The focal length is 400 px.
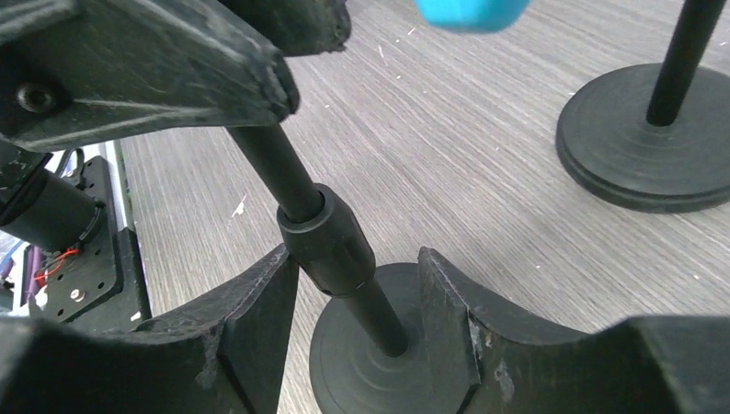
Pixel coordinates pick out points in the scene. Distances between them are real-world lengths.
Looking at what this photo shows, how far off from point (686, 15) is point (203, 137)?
0.397m

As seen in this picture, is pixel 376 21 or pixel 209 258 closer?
pixel 209 258

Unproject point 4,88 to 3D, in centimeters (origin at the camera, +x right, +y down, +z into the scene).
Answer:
(-8.2, -2.7, 9.0)

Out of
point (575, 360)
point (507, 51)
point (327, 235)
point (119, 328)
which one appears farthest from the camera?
point (507, 51)

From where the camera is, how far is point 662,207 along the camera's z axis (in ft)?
0.746

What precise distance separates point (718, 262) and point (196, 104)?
263 millimetres

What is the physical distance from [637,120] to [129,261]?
40.8cm

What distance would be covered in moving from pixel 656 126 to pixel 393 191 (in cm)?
17.3

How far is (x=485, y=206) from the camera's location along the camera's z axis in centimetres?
27.1

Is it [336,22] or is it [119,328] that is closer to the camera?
[336,22]

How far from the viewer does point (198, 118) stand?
72 mm

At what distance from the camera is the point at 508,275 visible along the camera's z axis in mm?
241

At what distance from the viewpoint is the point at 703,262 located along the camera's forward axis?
0.694 feet

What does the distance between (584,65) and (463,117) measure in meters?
0.100

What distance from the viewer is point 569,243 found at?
240 millimetres

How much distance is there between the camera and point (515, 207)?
264 millimetres

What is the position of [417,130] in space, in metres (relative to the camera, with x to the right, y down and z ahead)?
(0.044, -0.063, 0.328)

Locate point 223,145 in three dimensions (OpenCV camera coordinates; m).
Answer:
(-0.142, -0.062, 0.401)

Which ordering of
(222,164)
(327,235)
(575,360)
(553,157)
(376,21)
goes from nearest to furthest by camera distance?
(575,360)
(327,235)
(553,157)
(222,164)
(376,21)

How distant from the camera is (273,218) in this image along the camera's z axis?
12.85 inches

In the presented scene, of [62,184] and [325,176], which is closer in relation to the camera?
[325,176]

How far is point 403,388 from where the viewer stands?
21.0 centimetres

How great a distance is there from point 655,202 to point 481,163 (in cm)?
10.9
